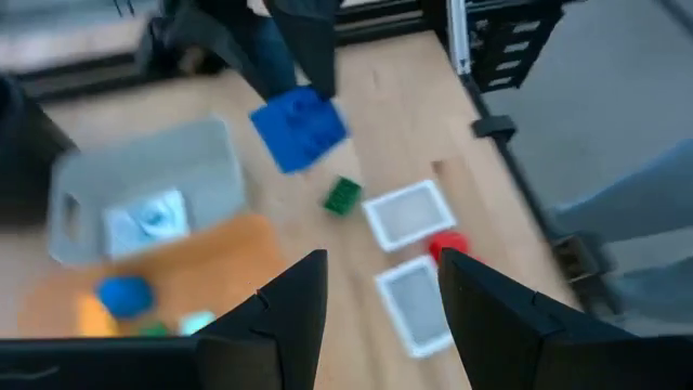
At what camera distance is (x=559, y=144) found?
1466 mm

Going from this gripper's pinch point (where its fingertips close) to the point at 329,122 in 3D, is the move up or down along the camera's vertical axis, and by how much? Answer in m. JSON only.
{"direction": "up", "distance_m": 0.056}

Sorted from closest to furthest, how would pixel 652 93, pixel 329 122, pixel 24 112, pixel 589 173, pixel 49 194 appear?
1. pixel 329 122
2. pixel 24 112
3. pixel 49 194
4. pixel 589 173
5. pixel 652 93

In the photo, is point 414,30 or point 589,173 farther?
point 589,173

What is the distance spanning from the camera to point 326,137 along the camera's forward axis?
0.168 metres

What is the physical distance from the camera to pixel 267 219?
1.433ft

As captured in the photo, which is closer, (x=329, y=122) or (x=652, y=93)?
(x=329, y=122)

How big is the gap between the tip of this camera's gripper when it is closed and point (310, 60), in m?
0.103

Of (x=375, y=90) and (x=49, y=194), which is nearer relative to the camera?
(x=49, y=194)

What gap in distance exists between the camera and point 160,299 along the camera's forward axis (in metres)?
0.398

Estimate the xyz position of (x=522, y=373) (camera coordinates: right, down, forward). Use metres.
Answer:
(0.031, 0.031, 0.063)

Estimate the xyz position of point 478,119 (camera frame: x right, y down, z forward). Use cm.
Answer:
(18.4, -11.3, 49.9)

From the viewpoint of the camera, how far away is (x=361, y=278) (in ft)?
1.317

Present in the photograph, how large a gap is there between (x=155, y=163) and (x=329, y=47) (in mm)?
370

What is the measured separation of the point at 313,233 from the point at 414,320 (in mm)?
154

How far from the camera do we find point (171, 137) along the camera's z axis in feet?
1.402

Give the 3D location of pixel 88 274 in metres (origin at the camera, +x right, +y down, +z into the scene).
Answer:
(-0.280, 0.081, 0.373)

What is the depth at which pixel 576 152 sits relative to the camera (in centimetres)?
144.6

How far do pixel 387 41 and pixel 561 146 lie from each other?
1206 mm

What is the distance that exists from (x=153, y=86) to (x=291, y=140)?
0.511 meters

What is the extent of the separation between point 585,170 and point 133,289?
158.3 cm

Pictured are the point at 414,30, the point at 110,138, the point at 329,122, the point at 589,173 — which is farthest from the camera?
the point at 589,173

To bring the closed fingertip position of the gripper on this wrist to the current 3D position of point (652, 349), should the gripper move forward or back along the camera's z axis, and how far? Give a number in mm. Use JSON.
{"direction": "back", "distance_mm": 72}

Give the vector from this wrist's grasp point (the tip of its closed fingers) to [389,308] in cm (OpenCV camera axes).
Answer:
(3.4, 10.0, 27.4)

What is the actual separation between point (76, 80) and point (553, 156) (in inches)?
61.24

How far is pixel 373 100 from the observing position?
20.62 inches

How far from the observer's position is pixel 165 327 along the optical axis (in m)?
0.383
